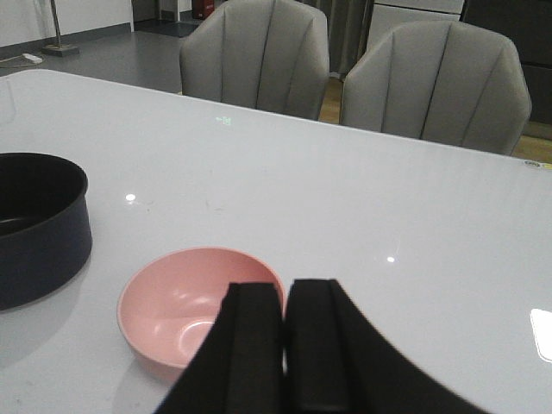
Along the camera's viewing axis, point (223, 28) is 134.0 cm out.
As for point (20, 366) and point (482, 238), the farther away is point (482, 238).
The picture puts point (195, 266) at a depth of 40.4 cm.
